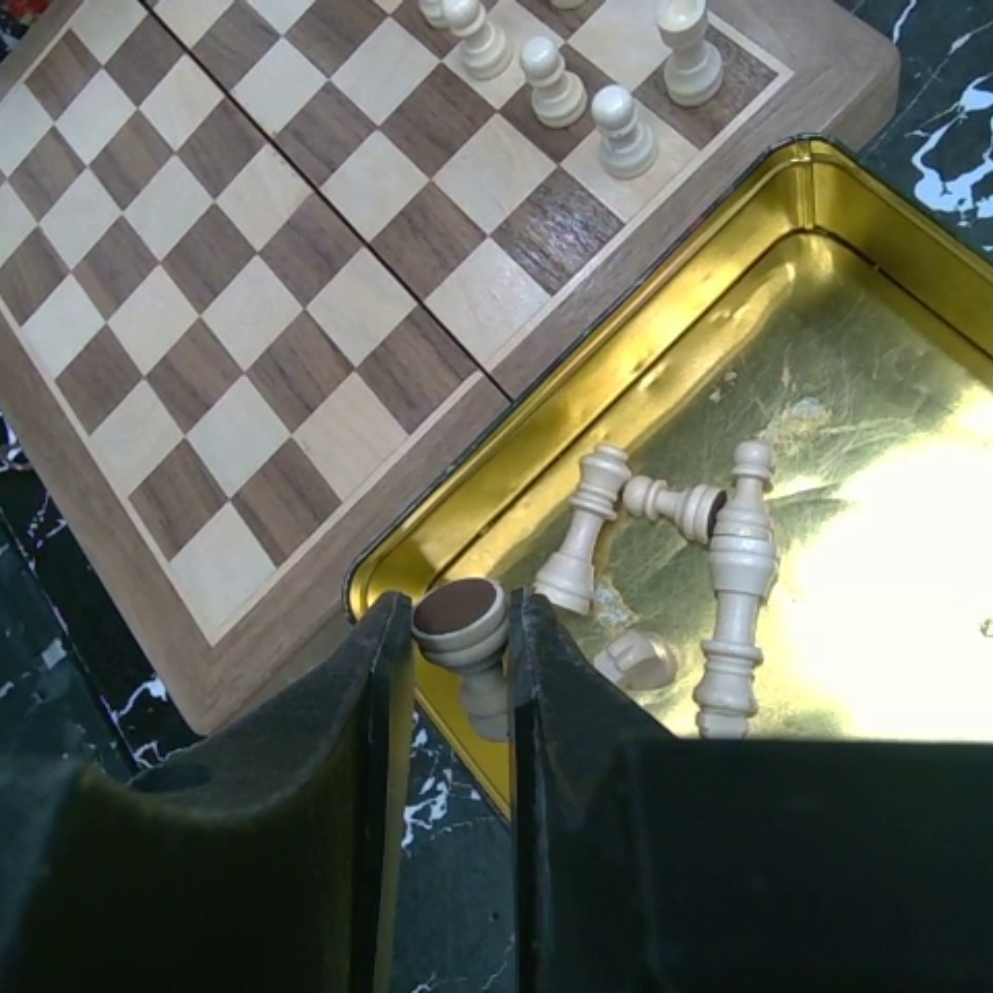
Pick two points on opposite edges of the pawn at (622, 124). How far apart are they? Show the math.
Physical size ≈ 2.7 cm
Opposite edges: (616, 86), (632, 177)
Apparent size = sqrt((632 - 616)^2 + (177 - 86)^2) = 92 px
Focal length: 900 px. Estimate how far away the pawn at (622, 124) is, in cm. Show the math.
Depth = focal length * physical size / apparent size = 900 * 2.7 / 92 = 26.4 cm
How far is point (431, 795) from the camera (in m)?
0.27
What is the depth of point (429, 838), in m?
0.27
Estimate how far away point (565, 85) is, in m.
0.26
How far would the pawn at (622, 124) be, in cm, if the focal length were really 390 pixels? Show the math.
Depth = focal length * physical size / apparent size = 390 * 2.7 / 92 = 11.4 cm
